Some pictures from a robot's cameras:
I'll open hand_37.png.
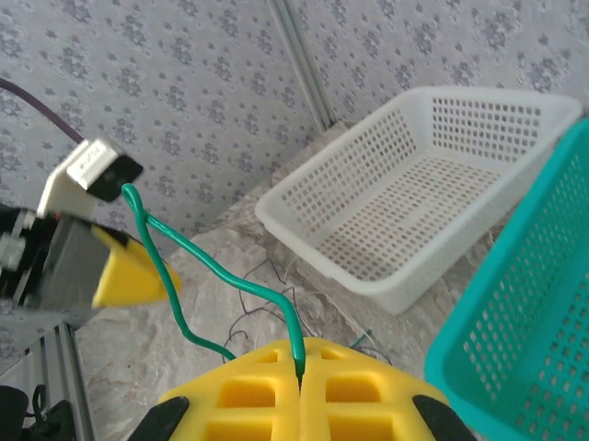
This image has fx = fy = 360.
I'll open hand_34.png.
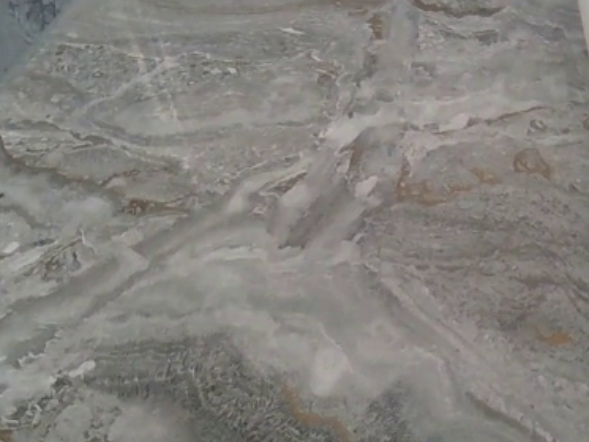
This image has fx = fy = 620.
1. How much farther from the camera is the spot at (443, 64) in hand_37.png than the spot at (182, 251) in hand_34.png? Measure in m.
0.363 m.
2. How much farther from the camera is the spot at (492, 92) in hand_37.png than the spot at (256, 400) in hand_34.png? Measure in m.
0.310 m.
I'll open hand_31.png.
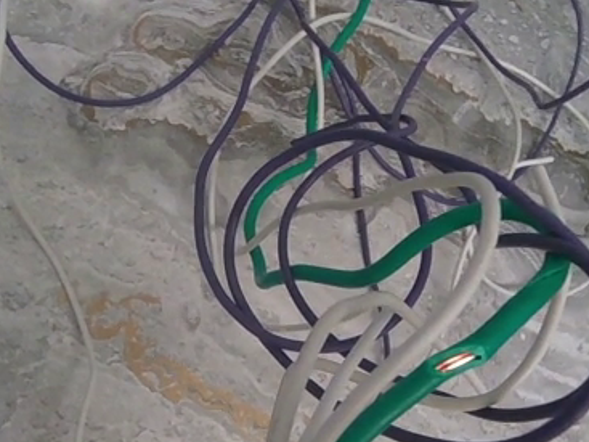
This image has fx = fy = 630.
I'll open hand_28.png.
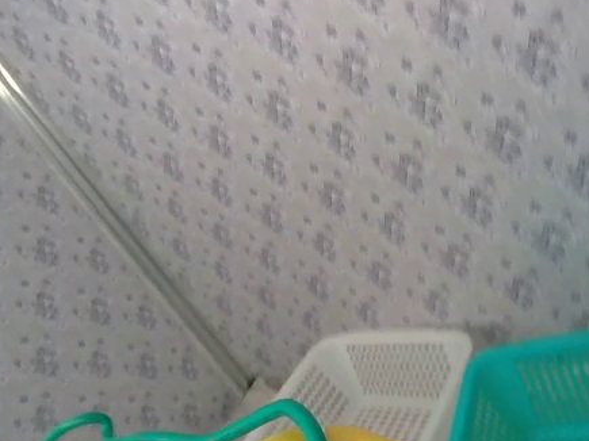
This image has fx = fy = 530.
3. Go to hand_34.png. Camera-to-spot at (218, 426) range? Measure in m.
0.168 m.
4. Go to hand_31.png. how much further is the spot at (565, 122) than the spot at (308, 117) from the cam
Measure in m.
0.050 m.
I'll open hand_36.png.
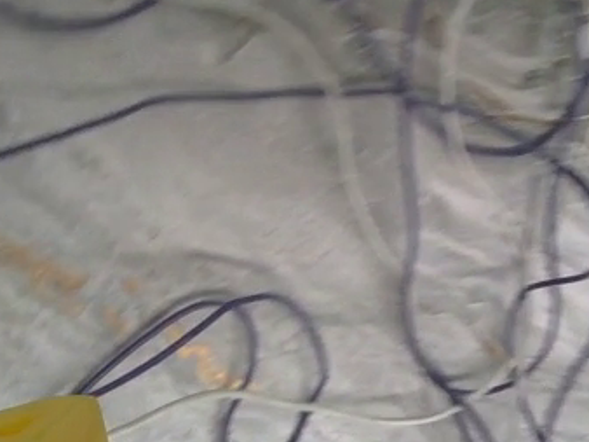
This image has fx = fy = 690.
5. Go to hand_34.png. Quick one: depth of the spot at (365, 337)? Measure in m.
0.180 m.
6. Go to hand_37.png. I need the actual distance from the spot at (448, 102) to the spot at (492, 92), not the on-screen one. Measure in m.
0.068 m.
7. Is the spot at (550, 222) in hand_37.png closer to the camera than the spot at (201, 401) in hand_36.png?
No.
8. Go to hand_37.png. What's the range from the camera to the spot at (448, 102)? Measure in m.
0.538 m.
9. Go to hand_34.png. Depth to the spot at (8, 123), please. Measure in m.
0.280 m.
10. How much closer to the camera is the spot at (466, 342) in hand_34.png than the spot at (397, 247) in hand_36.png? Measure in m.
0.032 m.
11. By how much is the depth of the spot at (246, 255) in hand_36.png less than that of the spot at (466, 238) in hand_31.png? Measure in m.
0.035 m.
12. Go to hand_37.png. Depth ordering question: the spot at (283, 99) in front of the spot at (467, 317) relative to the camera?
No.
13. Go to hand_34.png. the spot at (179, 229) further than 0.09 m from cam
Yes.
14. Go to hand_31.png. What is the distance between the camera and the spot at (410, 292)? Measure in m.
0.208 m.
